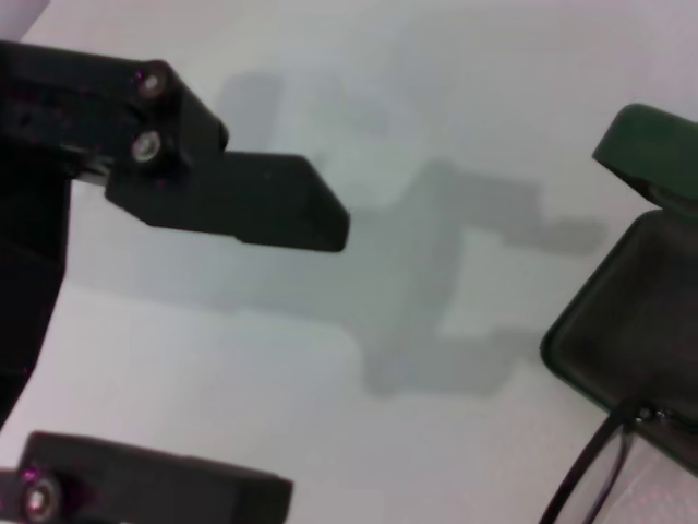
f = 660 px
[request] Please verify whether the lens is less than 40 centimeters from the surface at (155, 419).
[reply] Yes.
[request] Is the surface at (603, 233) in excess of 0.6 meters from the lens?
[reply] No.
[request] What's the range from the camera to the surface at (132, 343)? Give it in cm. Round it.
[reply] Approx. 32 centimeters.
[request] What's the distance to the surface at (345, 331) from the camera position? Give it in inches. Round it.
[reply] Approx. 10 inches.
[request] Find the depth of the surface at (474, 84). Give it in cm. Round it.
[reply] Approx. 28 centimeters.
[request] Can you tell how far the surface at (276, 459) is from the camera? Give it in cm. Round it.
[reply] Approx. 26 centimeters.
